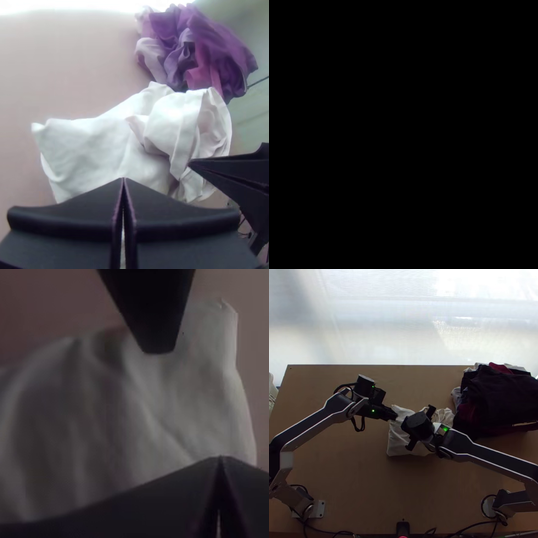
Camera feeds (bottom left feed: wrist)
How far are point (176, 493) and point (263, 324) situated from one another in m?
0.305

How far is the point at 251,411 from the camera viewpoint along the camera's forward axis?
1.004 feet

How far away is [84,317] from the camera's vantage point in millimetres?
282

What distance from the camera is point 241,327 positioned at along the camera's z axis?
1.097 ft

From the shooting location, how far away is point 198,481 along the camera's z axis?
0.079 metres

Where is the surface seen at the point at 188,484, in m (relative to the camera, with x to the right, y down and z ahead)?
(0.010, 0.015, 0.077)

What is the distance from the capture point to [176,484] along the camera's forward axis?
0.255ft

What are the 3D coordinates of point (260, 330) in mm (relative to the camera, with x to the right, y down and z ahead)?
(108, -62, 342)

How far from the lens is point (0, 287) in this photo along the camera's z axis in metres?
0.265

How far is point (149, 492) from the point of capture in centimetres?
7.4

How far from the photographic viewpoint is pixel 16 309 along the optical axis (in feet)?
0.866

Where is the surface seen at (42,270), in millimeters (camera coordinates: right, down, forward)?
(-68, -91, 282)

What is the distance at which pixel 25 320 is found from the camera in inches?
10.41
